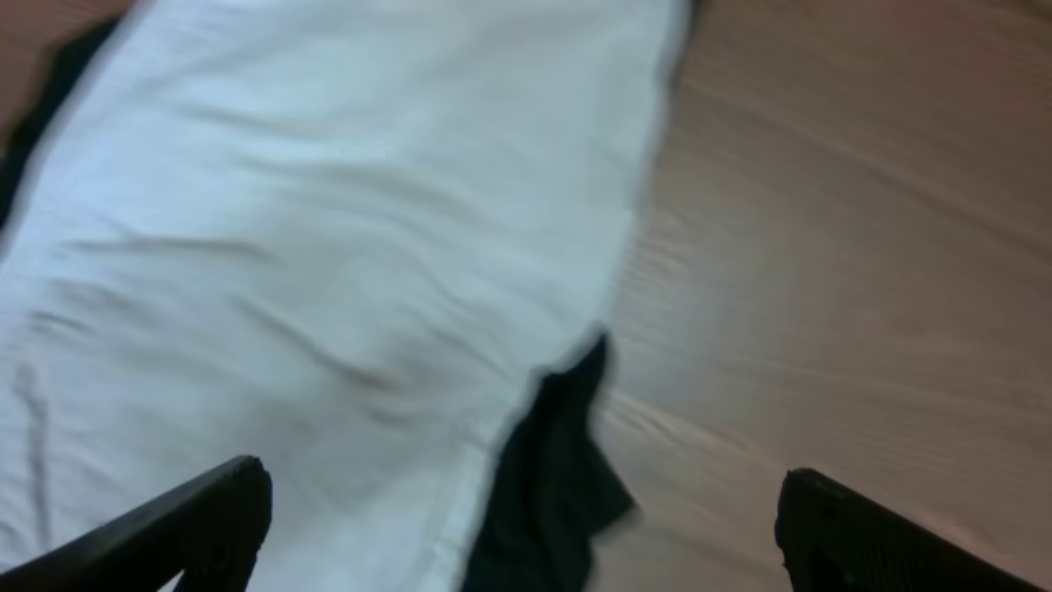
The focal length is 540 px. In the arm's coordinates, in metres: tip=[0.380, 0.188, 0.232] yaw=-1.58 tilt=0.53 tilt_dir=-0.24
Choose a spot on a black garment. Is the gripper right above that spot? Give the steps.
Black garment: pixel (561, 499)
Spot straight below the gripper: (479, 378)
Gap right in the image ≈ 0.050 m
Gap up in the image ≈ -0.074 m
Image right, in the arm's axes = (cos(yaw), sin(yaw)) = (cos(-1.58), sin(-1.58)) = (-0.009, -1.000)
Image up, in the arm's axes = (-sin(yaw), cos(yaw)) = (1.000, -0.009)
Move = gap right × image right + gap up × image up = 0.050 × (-0.009, -1.000) + (-0.074) × (1.000, -0.009) = (-0.074, -0.049) m
Goal = tip + move = (0.380, 0.188) + (-0.074, -0.049) = (0.306, 0.139) m
Length of the move = √((-0.074)² + (-0.049)²) = 0.089 m
Lined up (within 0.02 m)? 0.089 ≥ 0.02, so no
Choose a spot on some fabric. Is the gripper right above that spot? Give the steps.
Fabric: pixel (319, 244)
Spot straight below the gripper: (479, 378)
Gap right in the image ≈ -0.083 m
Gap up in the image ≈ 0.069 m
Image right, in the arm's axes = (cos(yaw), sin(yaw)) = (cos(-1.58), sin(-1.58)) = (-0.009, -1.000)
Image up, in the arm's axes = (-sin(yaw), cos(yaw)) = (1.000, -0.009)
Move = gap right × image right + gap up × image up = -0.083 × (-0.009, -1.000) + 0.069 × (1.000, -0.009) = (0.070, 0.082) m
Goal = tip + move = (0.380, 0.188) + (0.070, 0.082) = (0.450, 0.270) m
Length of the move = √(0.070² + 0.082²) = 0.108 m
Lined up (within 0.02 m)? 0.108 ≥ 0.02, so no
